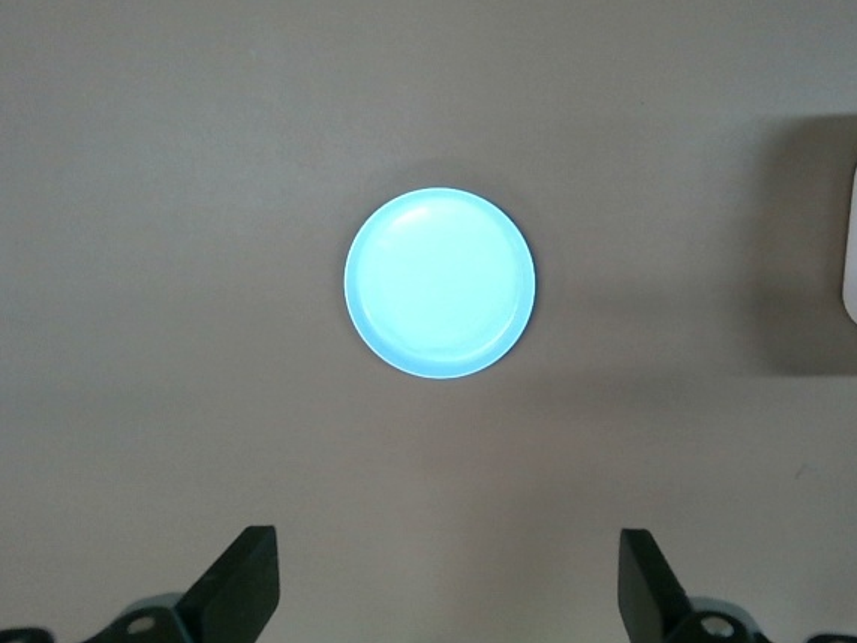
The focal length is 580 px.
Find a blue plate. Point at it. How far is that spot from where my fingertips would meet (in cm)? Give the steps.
Where the fingertips would meet: at (447, 561), depth ≈ 16.4 cm
Blue plate: at (441, 276), depth ≈ 57.9 cm
Forward = object depth - fingertip depth = 57.9 - 16.4 = 41.5 cm
Right of the fingertips ≈ -3.2 cm
Down from the fingertips ≈ -12.8 cm
Straight-line distance = sqrt(forward^2 + right^2 + down^2) = sqrt(41.5^2 + (-3.2)^2 + (-12.8)^2) = 43.5 cm
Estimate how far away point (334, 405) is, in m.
0.608
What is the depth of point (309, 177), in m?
0.563
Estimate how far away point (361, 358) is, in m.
0.598
